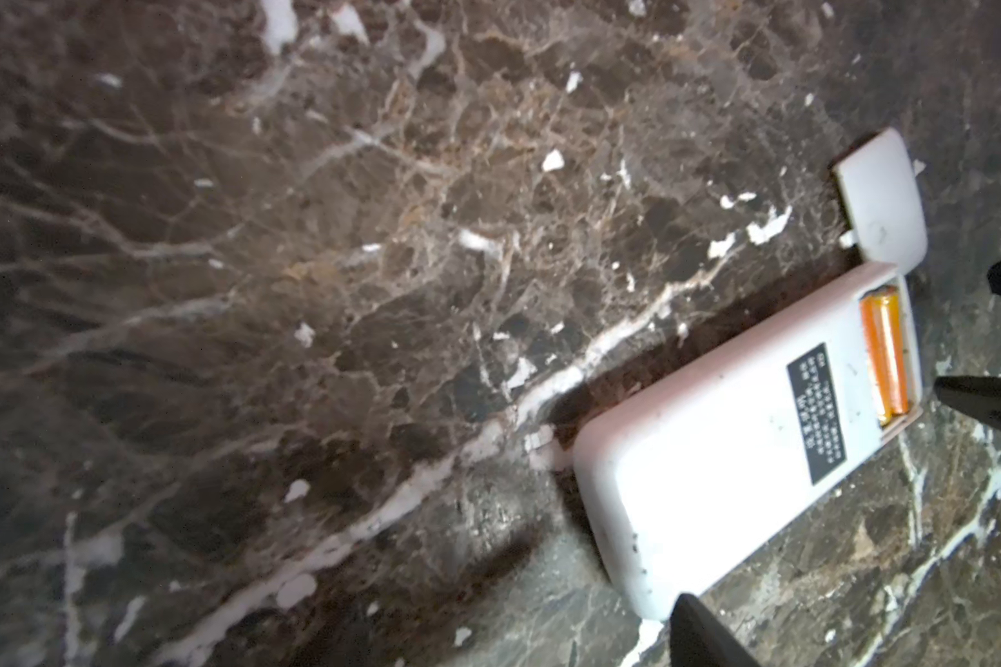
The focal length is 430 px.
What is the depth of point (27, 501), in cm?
7.7
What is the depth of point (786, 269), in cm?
14.6
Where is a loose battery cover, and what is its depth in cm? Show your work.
Location: (882, 197)
Edge pixels: (864, 142), (905, 274)
Size in pixels = √((905 - 864)² + (274 - 142)²) = 138 px
Actual size ≈ 4.8 cm
Depth = focal length · actual size / size in pixels = 430 · 4.8 / 138 = 15.0 cm
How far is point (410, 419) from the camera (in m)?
0.102
